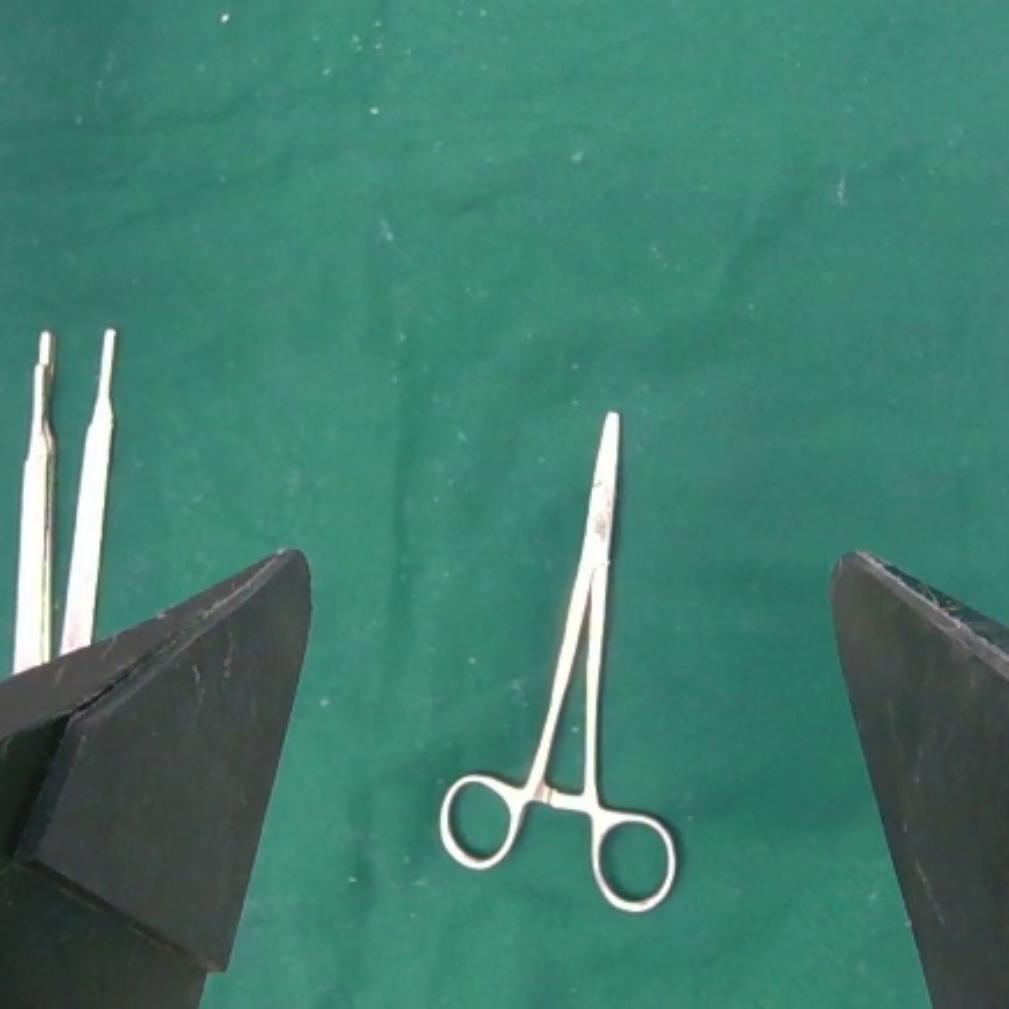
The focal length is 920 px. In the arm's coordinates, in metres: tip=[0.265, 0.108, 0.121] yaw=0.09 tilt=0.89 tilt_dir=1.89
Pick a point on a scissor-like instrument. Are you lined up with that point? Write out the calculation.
Scissor-like instrument: at (588, 601)
Going straight down, the gripper lands at: (679, 523)
Offset right in the image ≈ -0.026 m
Offset up in the image ≈ -0.023 m
Image right, in the arm's axes = (cos(yaw), sin(yaw)) = (cos(0.09), sin(0.09)) = (0.996, 0.090)
Image up, in the arm's axes = (-sin(yaw), cos(yaw)) = (-0.090, 0.996)
Move = offset right * image right + offset up * image up = -0.026 * (0.996, 0.090) + (-0.023) * (-0.090, 0.996) = (-0.024, -0.025) m
New position = tip + move = (0.265, 0.108) + (-0.024, -0.025) = (0.241, 0.083) m
Length of the move = sqrt((-0.024)^2 + (-0.025)^2) = 0.035 m
Lined up (within 0.02 m)? 0.035 >= 0.02, so no
